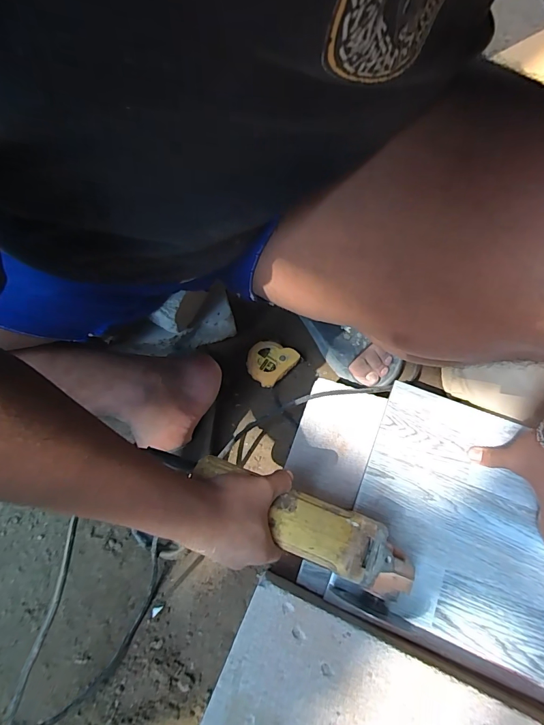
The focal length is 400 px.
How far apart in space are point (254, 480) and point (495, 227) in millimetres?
286

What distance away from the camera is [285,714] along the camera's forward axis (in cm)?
43.6

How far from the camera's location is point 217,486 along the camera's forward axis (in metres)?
0.36

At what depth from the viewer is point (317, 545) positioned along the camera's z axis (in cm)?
40.6

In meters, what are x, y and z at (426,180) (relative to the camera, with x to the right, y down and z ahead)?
(0.091, -0.107, 0.233)

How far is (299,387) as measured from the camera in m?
0.64

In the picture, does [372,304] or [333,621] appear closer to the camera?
[372,304]

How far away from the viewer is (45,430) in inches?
10.04

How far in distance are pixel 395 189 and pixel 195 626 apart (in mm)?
578

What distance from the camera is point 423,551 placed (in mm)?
474

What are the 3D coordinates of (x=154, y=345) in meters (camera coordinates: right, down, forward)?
(-0.174, -0.026, 0.586)

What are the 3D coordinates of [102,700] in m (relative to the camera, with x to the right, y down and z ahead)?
(-0.219, 0.437, 0.511)

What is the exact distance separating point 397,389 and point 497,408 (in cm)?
15.7

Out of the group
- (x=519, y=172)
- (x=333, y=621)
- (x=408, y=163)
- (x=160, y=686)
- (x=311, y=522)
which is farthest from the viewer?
(x=160, y=686)

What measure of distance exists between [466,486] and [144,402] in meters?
0.41

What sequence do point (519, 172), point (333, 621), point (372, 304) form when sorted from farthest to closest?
point (333, 621) > point (372, 304) > point (519, 172)

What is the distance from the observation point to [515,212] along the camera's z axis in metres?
0.21

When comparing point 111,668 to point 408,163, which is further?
point 111,668

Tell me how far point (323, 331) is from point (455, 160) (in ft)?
1.28

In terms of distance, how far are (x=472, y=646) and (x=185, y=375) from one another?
0.46 m

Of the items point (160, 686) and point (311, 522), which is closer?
point (311, 522)

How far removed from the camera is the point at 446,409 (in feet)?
1.77

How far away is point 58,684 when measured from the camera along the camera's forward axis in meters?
0.52
